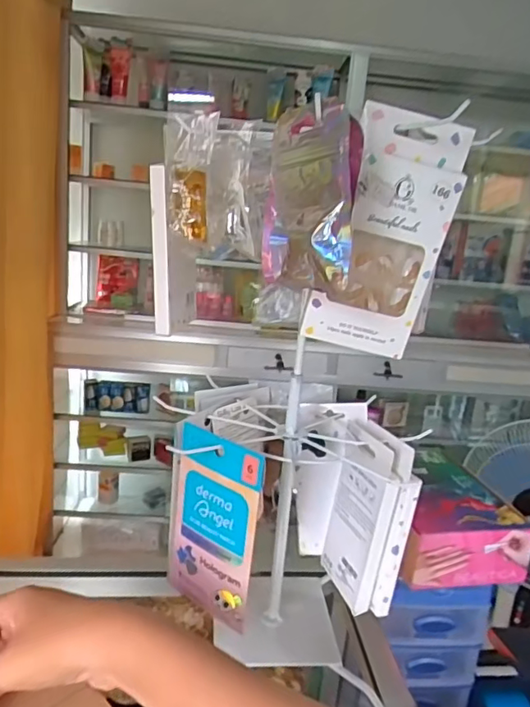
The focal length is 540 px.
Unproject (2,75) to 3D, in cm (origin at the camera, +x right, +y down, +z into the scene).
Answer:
(-59.7, -63.0, 123.2)

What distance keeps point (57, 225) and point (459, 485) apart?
156.6cm

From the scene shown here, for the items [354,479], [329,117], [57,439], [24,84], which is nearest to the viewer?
[329,117]

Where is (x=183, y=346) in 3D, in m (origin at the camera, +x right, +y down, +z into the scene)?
(-0.285, -0.024, 1.897)

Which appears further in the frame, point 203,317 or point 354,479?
point 203,317

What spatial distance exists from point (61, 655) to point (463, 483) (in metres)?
0.51

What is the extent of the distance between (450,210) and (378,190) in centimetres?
4.5

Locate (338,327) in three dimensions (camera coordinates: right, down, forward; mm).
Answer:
(47, -17, 349)

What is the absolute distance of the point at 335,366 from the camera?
1847mm

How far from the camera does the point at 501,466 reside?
1.46m

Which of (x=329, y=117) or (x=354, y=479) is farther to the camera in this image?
(x=354, y=479)

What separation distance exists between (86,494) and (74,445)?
25.8 centimetres

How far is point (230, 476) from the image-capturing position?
0.39 metres

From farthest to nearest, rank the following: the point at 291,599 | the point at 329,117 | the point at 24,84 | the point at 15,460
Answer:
1. the point at 15,460
2. the point at 24,84
3. the point at 291,599
4. the point at 329,117

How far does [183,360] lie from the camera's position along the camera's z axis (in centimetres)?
189.5

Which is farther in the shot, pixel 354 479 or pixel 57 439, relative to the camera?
pixel 57 439

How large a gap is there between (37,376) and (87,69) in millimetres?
1007

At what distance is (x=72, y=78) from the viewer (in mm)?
1782

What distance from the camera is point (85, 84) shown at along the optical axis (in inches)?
69.86

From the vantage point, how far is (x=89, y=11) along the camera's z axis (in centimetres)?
175.3

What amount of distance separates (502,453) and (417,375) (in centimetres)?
46.9

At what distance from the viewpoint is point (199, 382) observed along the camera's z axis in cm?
187.2

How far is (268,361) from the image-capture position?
181.9 centimetres
